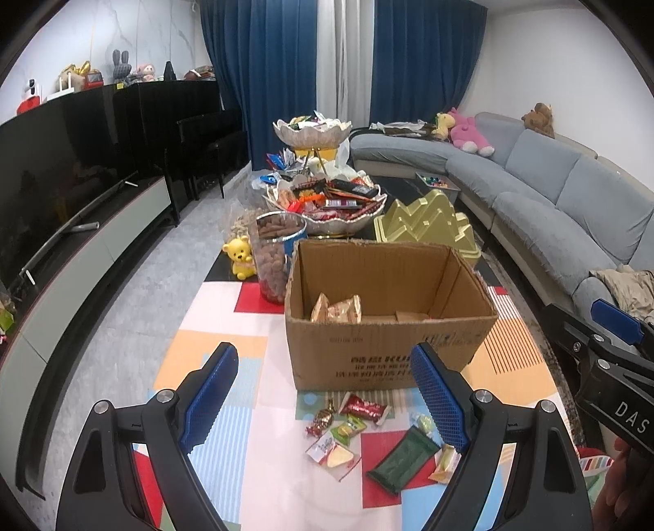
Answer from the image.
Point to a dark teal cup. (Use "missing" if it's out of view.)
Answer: missing
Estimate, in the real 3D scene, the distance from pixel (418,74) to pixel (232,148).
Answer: 200.0 cm.
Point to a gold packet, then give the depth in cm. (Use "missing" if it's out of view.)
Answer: (337,309), 36.6 cm
